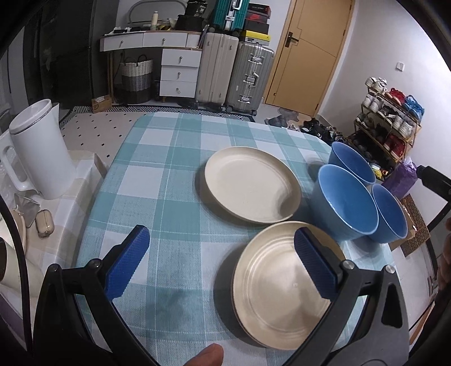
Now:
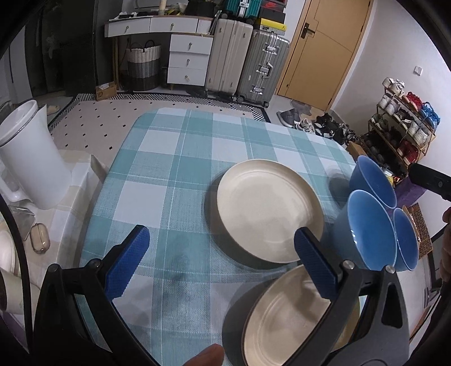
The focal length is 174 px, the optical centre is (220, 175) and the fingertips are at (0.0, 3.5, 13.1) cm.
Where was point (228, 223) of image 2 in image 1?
[216, 194]
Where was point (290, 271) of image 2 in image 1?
[273, 226]
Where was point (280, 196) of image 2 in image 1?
[260, 175]
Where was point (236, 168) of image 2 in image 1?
[220, 153]
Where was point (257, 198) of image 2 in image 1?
[240, 176]
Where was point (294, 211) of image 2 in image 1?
[274, 187]
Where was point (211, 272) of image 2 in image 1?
[201, 232]
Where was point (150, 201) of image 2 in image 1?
[149, 179]
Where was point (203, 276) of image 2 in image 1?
[194, 236]
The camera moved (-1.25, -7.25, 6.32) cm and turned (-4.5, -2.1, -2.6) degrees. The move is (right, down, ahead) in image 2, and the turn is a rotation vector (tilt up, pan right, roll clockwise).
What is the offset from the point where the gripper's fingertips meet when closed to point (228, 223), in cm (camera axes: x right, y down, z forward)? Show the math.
Same point in image 1: (216, 194)
Lens distortion: small
Corrected for the turn = (216, 194) rotated by (4.5, 2.1, 2.6) degrees = (222, 180)
Disparity in y = 180 - 223 = -43 px
Pixels from centre = 180 - 175 = 5 px
Depth = (focal length · move down - pixels from centre · move ahead) / disparity = (174 · (-7.25) - 5 · 6.32) / (-43) = (-1261.5 - 31.6) / (-43) = -1293.1 / (-43) = 30.1 cm
Right of the camera ≈ 1.5 cm
Down from the camera ≈ 8.5 cm
From the fingertips = (right, down, depth) - fingertips = (1.5, 8.5, 30.1) - (0.0, 3.5, 13.1) = (1.5, 5.0, 17.0) cm
Would closing now pinch that exact spot? no
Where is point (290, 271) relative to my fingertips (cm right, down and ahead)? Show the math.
Same point in image 1: (273, 226)
Lens distortion: too large to triangulate
Estimated depth ≈ 21.5 cm
Right of the camera ≈ 10.5 cm
Down from the camera ≈ 14.5 cm
From the fingertips = (right, down, depth) - fingertips = (10.5, 14.5, 21.5) - (0.0, 3.5, 13.1) = (10.5, 11.0, 8.4) cm
Would closing now pinch that exact spot? no
